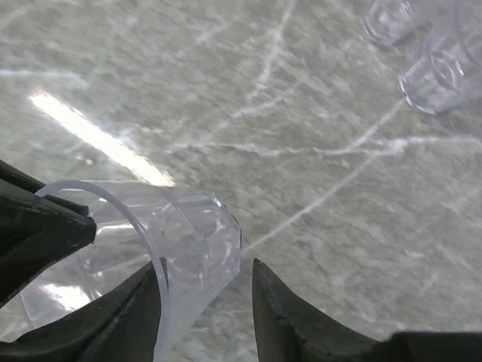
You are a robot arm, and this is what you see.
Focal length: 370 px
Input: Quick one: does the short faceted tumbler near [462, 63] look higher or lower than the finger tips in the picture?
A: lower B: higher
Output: B: higher
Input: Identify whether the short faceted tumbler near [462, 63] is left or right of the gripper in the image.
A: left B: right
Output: B: right
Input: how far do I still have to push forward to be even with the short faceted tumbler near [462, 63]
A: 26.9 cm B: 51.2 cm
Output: A: 26.9 cm
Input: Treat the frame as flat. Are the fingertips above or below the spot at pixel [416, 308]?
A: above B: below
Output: A: above
